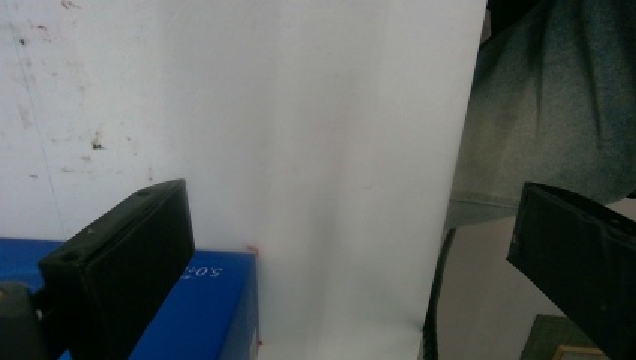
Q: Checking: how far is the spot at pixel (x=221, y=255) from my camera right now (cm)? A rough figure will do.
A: 25cm from the camera.
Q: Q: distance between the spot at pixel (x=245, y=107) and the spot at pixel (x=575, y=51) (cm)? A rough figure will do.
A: It comes to 32cm.
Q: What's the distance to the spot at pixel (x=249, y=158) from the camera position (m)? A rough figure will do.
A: Estimated at 0.23m.
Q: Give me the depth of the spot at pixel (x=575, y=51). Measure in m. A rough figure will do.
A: 0.31m, roughly.
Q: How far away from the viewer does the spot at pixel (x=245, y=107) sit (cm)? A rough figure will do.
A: Close to 22cm.
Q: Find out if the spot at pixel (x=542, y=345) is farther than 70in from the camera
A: No.
